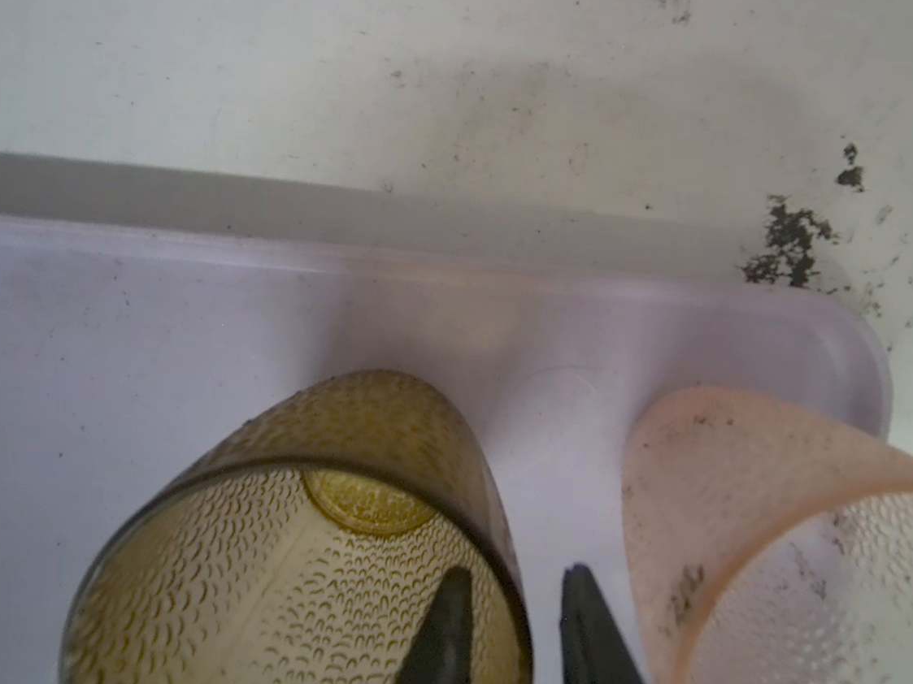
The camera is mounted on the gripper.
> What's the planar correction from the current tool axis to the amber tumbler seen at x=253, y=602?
5.9 centimeters left, 3.0 centimeters down.
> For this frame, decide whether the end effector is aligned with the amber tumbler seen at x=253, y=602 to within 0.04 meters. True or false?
False.
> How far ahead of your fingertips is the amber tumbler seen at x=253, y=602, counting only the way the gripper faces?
2.0 centimeters.
